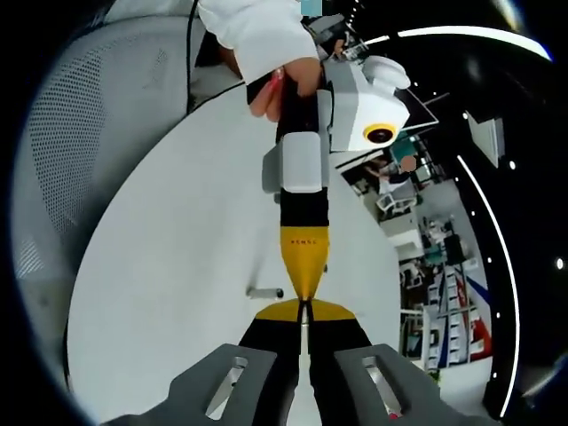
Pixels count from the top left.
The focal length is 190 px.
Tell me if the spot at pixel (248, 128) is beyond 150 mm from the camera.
yep
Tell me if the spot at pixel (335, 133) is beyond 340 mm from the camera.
nope
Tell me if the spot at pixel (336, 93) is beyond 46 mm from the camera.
yep
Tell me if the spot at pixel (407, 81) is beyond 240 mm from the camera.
nope
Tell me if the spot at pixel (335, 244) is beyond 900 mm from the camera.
nope
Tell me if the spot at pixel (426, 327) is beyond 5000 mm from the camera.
nope
